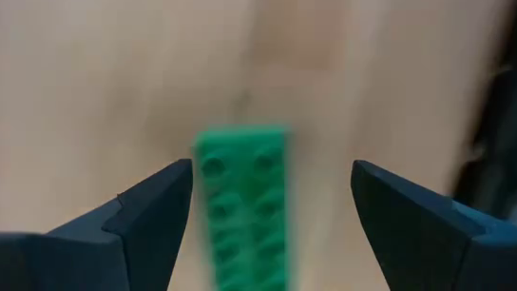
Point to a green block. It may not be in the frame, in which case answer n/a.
(243, 205)
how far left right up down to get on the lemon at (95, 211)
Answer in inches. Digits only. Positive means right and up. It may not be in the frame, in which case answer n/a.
n/a
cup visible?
no
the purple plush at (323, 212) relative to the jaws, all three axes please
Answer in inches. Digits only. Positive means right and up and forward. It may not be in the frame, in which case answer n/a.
n/a
